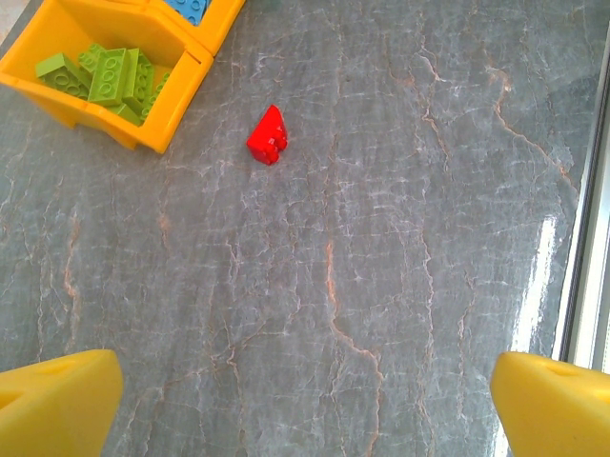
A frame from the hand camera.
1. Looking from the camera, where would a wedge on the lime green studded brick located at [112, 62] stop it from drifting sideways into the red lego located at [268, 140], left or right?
Right
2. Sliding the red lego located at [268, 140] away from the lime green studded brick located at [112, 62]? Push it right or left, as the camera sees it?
Right
